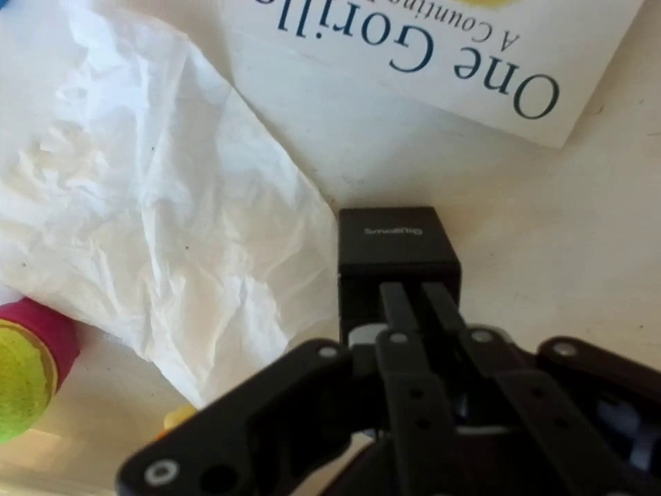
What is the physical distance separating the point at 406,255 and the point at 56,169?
0.594 feet

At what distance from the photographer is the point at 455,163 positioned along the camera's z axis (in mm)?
244

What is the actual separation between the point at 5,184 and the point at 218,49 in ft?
0.437

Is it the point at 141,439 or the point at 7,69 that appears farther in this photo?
the point at 141,439

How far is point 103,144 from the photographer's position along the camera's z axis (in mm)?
243

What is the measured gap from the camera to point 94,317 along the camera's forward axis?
0.865ft

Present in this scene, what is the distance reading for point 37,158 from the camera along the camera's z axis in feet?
0.832

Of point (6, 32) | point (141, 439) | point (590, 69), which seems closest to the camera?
point (590, 69)

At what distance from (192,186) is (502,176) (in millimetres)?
151

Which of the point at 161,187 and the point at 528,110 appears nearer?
the point at 528,110

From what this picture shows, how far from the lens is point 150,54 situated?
0.215 metres

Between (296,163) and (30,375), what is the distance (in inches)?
6.67

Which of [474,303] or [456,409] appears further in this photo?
[474,303]

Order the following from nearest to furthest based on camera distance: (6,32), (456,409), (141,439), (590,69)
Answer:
1. (456,409)
2. (590,69)
3. (6,32)
4. (141,439)

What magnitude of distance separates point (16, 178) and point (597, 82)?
0.282m

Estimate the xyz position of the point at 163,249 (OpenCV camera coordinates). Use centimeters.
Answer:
(-8.4, 0.1, 25.2)

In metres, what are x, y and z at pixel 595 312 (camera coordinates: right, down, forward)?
(0.140, 0.034, 0.269)

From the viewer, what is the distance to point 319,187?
0.255 meters

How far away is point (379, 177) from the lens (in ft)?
0.819

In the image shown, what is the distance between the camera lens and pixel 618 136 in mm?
231

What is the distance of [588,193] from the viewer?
0.243m

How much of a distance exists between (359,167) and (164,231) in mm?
102

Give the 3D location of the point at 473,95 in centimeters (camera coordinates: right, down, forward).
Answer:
(6.1, -6.5, 21.8)
